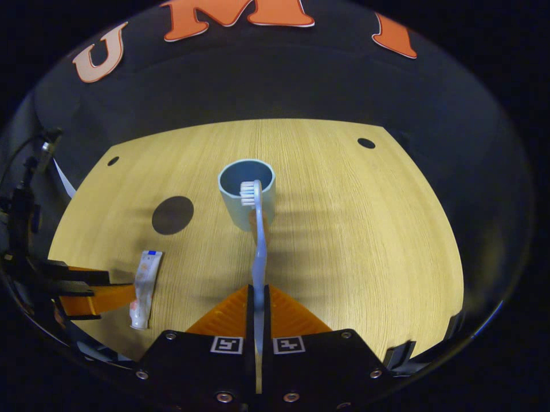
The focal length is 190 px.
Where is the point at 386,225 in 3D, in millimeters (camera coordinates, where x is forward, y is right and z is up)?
(288, 196, -32)

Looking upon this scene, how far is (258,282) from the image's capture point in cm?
13.3

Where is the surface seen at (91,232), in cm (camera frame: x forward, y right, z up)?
(26.2, -39.8, -5.2)

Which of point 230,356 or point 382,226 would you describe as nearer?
point 230,356

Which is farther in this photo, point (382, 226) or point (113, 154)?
point (113, 154)

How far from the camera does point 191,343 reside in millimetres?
56

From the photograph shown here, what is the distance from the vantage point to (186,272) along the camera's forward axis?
0.233 meters

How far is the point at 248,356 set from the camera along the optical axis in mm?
54

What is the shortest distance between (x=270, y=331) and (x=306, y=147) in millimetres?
415

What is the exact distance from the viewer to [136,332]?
156mm

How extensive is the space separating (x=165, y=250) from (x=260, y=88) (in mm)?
533

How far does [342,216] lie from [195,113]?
547mm

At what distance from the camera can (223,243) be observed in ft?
0.869

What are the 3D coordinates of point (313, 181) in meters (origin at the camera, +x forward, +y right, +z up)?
(0.348, 0.073, 0.054)

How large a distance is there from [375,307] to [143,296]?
0.333 metres

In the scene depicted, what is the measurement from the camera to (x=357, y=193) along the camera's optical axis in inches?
13.02

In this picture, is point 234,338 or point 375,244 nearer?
point 234,338

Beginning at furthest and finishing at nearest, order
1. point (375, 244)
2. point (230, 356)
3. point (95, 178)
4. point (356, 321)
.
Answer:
point (95, 178) > point (375, 244) > point (356, 321) > point (230, 356)

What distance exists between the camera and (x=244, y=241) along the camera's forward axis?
0.878 ft

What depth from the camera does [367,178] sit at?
0.361 m

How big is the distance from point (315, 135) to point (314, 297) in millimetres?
420

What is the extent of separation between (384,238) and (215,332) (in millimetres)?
290

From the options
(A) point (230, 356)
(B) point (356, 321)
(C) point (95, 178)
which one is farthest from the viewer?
(C) point (95, 178)
